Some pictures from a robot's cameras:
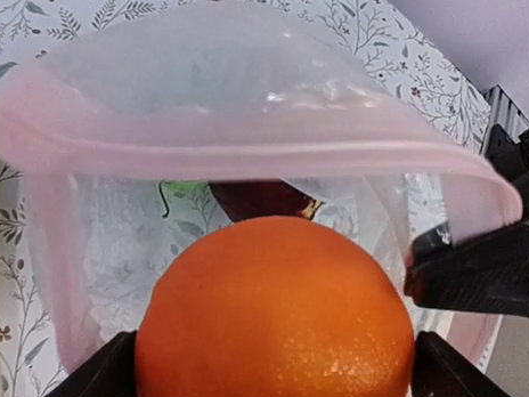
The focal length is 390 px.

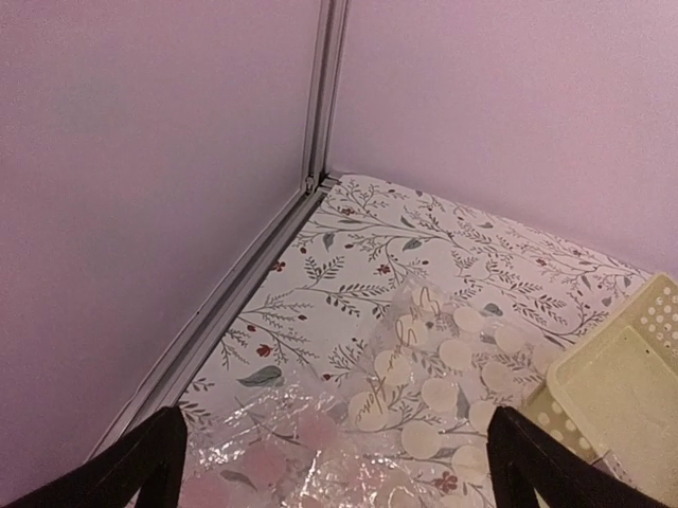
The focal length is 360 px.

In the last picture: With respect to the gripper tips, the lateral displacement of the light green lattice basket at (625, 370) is 303 mm to the right.
